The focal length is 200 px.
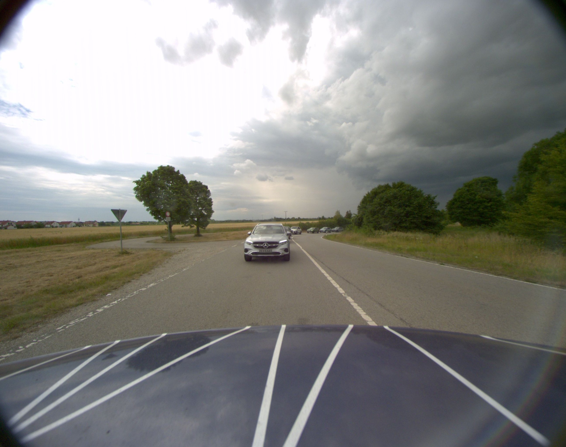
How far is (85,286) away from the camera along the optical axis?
5746mm

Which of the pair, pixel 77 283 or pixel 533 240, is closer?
pixel 77 283

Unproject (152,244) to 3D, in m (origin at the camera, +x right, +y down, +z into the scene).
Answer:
(-13.45, 1.88, 20.29)

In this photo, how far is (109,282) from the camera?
6.13m

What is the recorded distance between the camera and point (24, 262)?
1061 cm

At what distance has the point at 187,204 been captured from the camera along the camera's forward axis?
73.1ft

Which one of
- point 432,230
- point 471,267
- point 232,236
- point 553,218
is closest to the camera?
point 471,267

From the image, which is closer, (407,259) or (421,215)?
(407,259)

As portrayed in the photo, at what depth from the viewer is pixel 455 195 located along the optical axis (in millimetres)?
39683

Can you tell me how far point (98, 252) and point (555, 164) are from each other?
2651 cm

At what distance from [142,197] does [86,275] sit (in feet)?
50.8

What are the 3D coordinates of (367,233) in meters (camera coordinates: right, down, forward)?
(9.88, 0.90, 23.48)

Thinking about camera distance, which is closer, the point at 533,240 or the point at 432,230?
the point at 533,240

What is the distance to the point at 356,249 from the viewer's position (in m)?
13.9

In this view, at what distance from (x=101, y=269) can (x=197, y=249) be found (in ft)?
20.9

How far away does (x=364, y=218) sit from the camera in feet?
94.1

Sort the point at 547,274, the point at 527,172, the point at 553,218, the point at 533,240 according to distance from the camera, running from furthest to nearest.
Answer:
the point at 527,172, the point at 533,240, the point at 553,218, the point at 547,274

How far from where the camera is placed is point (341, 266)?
7731 millimetres

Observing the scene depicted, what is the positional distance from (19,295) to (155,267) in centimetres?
346

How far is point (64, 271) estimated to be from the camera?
26.3 feet

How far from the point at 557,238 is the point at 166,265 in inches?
662

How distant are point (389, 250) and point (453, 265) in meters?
5.39

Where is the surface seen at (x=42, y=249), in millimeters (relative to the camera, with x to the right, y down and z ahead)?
(-19669, 1963, 16187)
